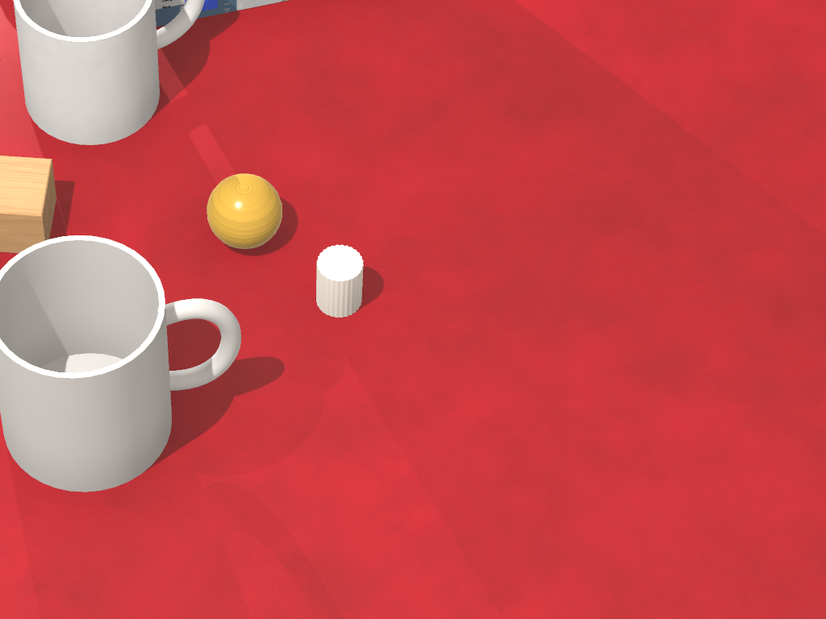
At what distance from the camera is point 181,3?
1440 mm

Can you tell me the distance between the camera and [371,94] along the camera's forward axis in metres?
1.426

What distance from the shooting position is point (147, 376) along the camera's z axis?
121.4 centimetres

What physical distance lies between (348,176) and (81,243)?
204mm

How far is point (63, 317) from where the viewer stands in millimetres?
1280

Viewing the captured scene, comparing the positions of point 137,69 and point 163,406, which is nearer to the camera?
point 163,406

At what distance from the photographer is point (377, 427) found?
129.3 cm

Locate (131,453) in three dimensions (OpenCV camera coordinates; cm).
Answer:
(-13.7, 7.0, 125.0)

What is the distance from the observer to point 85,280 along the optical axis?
4.129 feet

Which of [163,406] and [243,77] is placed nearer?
[163,406]

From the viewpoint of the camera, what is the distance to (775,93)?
144.0 centimetres

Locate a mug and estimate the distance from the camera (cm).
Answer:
(85,330), 129.1 cm

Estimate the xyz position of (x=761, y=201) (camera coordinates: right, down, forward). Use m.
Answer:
(0.190, -0.059, 1.392)

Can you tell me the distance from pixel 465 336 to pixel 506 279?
44 mm

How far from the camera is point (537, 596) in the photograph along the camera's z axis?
1238mm

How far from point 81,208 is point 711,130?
0.350 meters

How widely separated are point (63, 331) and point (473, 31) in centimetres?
32.0

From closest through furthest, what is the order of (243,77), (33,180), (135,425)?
(135,425), (33,180), (243,77)
